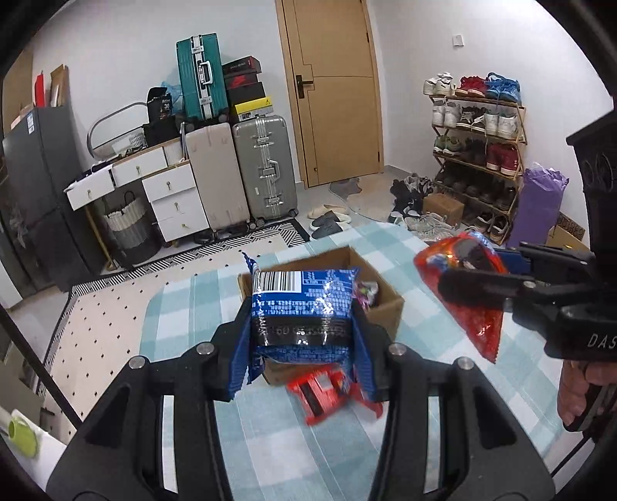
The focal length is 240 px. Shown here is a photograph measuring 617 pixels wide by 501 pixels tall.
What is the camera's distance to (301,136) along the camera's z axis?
2.060 m

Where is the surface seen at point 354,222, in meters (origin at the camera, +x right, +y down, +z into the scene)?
(0.371, -0.139, 1.600)

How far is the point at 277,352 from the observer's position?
3.83 inches

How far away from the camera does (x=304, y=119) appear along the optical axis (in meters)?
1.988

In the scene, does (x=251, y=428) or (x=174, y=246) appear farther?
(x=174, y=246)

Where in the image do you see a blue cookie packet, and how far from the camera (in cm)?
[303,305], 10.3 cm

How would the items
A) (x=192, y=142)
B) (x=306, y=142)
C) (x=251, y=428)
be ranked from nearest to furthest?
(x=251, y=428)
(x=192, y=142)
(x=306, y=142)

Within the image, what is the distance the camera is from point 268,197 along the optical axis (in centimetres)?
163.0

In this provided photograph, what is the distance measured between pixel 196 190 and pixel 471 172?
6.428ft

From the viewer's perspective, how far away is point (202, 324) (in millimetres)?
426

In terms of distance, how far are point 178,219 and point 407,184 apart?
1.845 m

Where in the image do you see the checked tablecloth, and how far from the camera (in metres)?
(270,432), 0.244 metres

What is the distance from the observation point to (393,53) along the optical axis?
169.8 centimetres

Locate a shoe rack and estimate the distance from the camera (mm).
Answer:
[478,147], 1168 mm

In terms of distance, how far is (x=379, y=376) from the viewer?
66 mm

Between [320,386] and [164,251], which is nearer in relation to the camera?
[320,386]

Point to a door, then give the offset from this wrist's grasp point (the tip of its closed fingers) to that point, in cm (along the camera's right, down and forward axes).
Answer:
[332,89], offset (30.5, -151.5, 179.3)

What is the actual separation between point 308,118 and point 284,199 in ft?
3.020

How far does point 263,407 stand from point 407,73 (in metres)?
2.586

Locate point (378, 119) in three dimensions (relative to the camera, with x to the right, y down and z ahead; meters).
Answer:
(0.858, -1.359, 2.261)

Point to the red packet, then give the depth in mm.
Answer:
(478,323), 92 mm

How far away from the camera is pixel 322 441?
226 millimetres

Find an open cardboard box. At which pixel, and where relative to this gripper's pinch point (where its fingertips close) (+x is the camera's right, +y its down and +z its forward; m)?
(386,305), offset (0.110, 0.045, 0.153)
